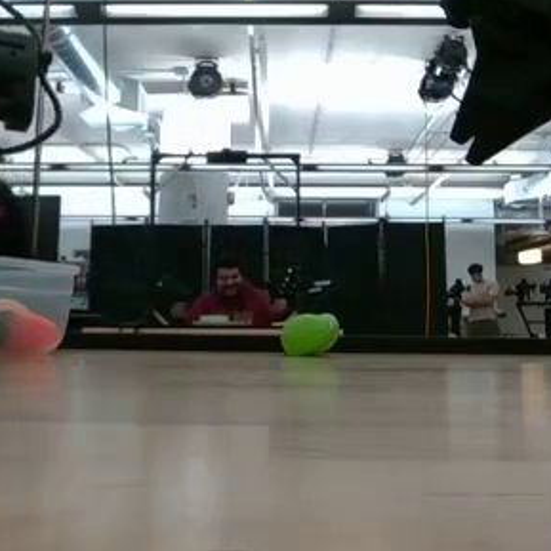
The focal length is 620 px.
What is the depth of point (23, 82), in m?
0.490
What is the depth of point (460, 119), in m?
0.426
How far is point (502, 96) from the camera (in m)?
0.408
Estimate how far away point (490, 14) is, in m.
0.463
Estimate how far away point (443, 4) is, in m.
0.466
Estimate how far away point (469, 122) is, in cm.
42.3
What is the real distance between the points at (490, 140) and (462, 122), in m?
0.065
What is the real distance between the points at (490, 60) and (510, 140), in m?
0.081
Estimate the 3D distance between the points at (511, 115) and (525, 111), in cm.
1.0
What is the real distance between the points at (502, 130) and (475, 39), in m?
0.092
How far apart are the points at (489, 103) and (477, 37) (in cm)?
4.4
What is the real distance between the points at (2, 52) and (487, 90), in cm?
36.4
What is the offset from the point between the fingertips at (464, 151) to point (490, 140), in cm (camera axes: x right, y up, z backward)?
2.7, 1.2, -2.0
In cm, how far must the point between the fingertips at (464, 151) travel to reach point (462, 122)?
3.7
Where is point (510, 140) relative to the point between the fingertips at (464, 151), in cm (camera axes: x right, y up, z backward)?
4.0, 1.1, -1.5
